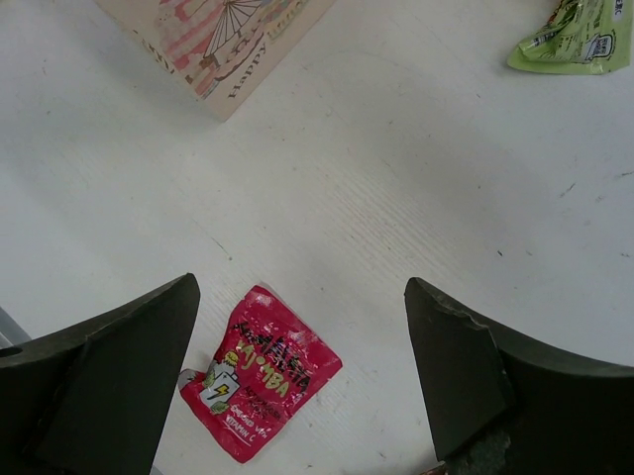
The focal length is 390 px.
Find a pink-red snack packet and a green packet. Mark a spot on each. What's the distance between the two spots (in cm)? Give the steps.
Pink-red snack packet: pixel (271, 363), depth ≈ 28.7 cm
Green packet: pixel (584, 39), depth ≈ 26.8 cm
Difference across the image ≈ 32.0 cm
Depth difference = 28.7 - 26.8 = 1.9 cm
Total distance = sqrt(difference across the image^2 + depth difference^2) = sqrt(32.0^2 + 1.9^2) = 32.1 cm
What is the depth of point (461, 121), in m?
0.29
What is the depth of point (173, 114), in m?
0.30
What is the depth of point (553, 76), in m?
0.29
